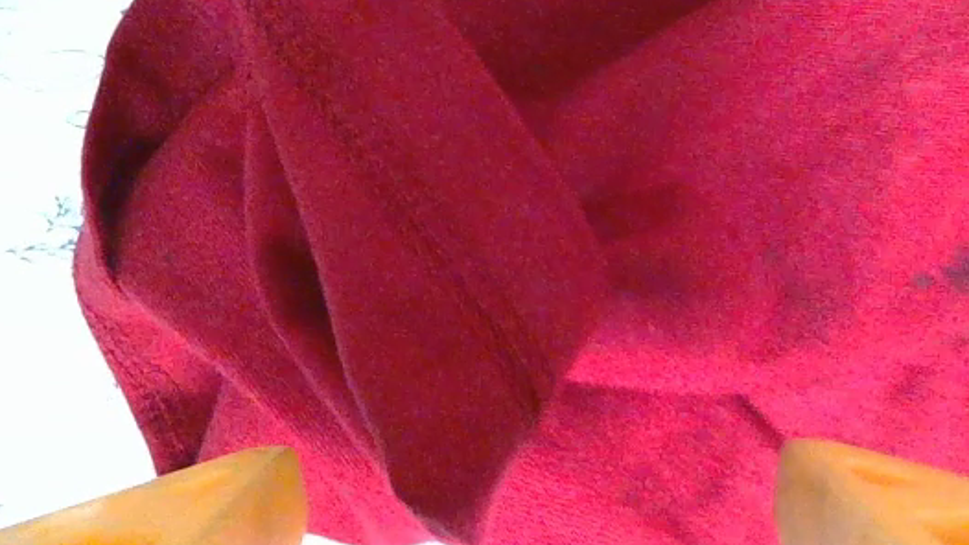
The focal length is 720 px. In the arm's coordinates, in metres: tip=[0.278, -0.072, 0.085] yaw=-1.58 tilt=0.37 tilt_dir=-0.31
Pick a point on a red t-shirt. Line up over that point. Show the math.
Red t-shirt: at (590, 137)
Where the gripper would land: (500, 331)
Gap right in the picture ≈ 0.016 m
Gap up in the picture ≈ 0.044 m
Picture right, in the arm's axes = (cos(yaw), sin(yaw)) = (cos(-1.58), sin(-1.58)) = (-0.009, -1.000)
Picture up, in the arm's axes = (-sin(yaw), cos(yaw)) = (1.000, -0.009)
Move = gap right × picture right + gap up × picture up = 0.016 × (-0.009, -1.000) + 0.044 × (1.000, -0.009) = (0.044, -0.016) m
Target = tip + move = (0.278, -0.072) + (0.044, -0.016) = (0.322, -0.088) m
Length of the move = √(0.044² + (-0.016)²) = 0.047 m
Lined up before moving (within 0.02 m)? 0.047 ≥ 0.02, so no
